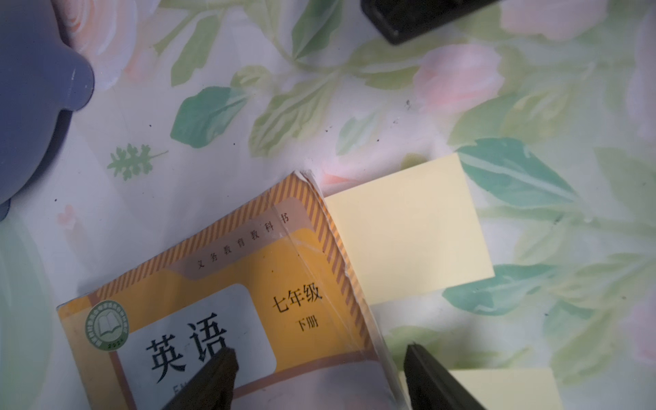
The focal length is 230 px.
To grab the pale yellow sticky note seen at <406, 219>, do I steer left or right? right
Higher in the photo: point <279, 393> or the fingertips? the fingertips
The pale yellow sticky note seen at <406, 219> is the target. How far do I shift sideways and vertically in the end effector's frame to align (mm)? right: 40 and up: 37
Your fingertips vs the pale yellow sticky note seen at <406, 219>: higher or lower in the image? lower
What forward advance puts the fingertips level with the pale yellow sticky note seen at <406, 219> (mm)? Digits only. 34
